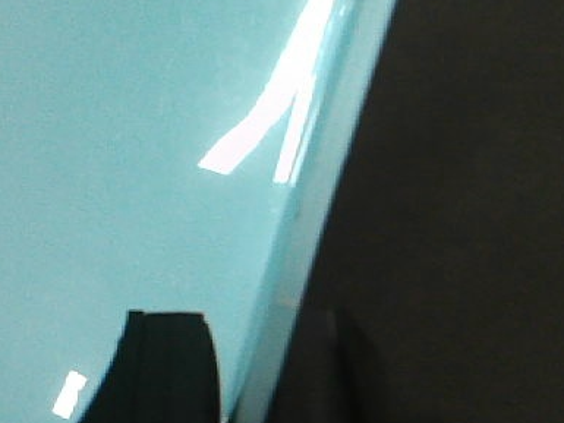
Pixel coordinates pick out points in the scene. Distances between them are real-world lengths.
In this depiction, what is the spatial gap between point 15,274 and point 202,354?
0.449 feet

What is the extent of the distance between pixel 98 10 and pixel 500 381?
273mm

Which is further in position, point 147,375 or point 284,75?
point 284,75

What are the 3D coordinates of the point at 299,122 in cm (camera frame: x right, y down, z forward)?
(0.5, -2.7, 21.7)

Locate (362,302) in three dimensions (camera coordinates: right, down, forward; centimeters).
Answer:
(3.3, 3.7, 30.6)

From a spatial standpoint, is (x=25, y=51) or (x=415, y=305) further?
(x=415, y=305)

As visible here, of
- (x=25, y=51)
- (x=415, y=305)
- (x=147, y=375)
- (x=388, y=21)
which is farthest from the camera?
(x=415, y=305)

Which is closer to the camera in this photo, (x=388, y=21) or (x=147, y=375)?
(x=147, y=375)

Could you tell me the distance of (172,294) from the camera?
0.22m

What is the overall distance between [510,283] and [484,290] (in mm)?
16

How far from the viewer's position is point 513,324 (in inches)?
14.83

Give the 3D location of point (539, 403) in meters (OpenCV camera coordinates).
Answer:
(0.126, 0.094, 0.377)

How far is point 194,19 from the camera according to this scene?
210 millimetres

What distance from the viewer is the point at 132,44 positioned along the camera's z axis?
0.21 metres

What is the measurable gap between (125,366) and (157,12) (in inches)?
5.62

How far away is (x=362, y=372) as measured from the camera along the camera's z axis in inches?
3.70

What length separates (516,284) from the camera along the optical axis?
1.235ft

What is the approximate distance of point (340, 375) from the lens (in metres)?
0.09

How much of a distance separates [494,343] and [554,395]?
0.126ft

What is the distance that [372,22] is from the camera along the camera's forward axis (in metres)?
0.23

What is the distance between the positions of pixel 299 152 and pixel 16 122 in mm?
85

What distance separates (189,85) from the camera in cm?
21.2

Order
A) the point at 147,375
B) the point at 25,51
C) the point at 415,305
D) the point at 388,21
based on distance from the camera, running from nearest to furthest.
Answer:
the point at 147,375, the point at 25,51, the point at 388,21, the point at 415,305
